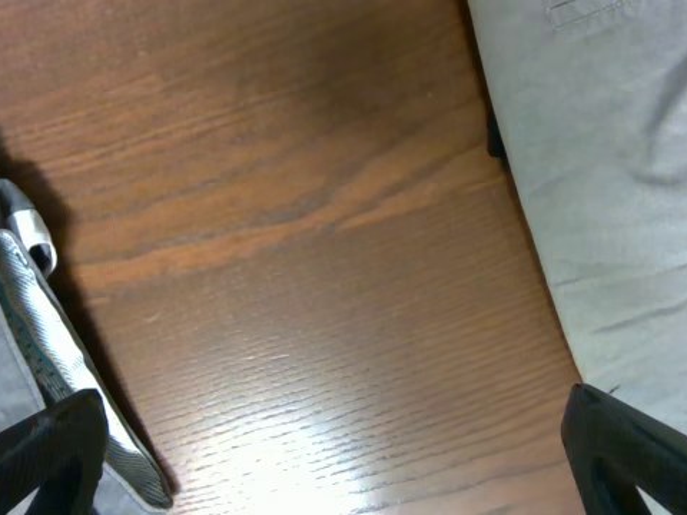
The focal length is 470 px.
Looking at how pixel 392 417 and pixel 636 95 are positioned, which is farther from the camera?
pixel 392 417

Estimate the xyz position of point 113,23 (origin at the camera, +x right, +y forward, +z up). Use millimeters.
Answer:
(-135, 266, 137)

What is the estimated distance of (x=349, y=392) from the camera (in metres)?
0.269

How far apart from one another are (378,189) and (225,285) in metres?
0.105

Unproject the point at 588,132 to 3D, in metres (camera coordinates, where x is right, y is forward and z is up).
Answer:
(0.123, 0.235, 0.063)

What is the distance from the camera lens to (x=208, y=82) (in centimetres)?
26.7

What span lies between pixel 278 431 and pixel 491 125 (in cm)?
21.5

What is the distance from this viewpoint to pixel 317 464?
0.883 ft

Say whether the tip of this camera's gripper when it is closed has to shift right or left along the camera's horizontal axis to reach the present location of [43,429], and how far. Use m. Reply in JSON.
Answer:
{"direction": "left", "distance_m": 0.049}

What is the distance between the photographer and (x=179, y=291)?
0.878 ft

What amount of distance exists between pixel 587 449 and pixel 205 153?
24.1 cm

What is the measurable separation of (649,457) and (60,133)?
1.003ft

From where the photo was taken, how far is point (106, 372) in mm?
267

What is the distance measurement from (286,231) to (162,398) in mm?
122

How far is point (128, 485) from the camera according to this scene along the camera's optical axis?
256 mm

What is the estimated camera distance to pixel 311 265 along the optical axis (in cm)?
26.9

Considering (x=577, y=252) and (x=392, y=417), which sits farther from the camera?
(x=392, y=417)

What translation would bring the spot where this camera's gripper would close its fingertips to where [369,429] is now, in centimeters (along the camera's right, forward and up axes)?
(1.8, 17.5, -6.5)

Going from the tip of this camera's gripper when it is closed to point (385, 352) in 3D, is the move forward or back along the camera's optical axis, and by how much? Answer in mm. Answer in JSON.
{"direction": "forward", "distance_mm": 175}

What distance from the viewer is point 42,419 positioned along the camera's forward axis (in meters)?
0.080

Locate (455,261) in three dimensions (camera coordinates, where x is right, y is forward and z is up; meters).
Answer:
(0.064, 0.270, -0.002)

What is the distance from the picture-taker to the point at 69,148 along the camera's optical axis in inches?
10.46

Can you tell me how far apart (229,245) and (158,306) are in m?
0.055

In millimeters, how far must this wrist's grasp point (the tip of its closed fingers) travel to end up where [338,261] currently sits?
177
